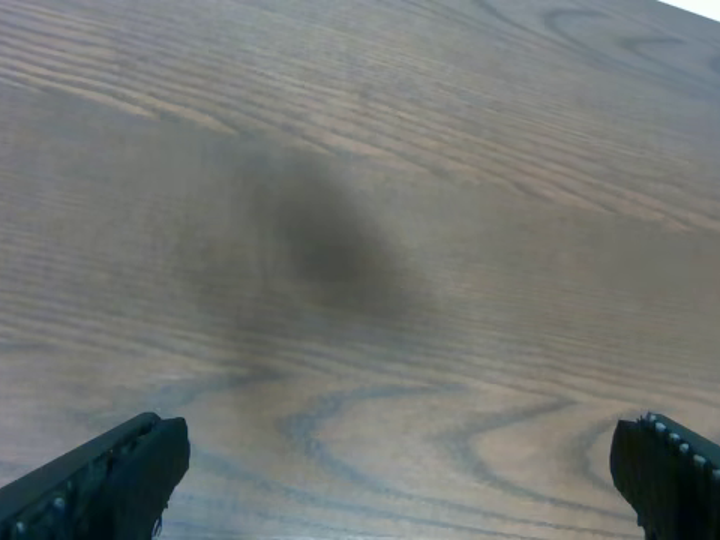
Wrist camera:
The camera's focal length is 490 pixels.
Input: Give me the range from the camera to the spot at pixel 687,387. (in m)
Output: About 0.388 m from the camera.
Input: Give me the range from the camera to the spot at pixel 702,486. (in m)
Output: About 0.071 m from the camera.
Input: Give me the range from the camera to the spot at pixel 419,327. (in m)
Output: About 0.362 m from the camera.
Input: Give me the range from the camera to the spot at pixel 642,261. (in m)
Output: About 0.429 m from the camera.
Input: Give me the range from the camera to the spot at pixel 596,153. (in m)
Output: About 0.467 m from the camera.
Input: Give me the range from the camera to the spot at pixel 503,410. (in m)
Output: About 0.350 m from the camera.
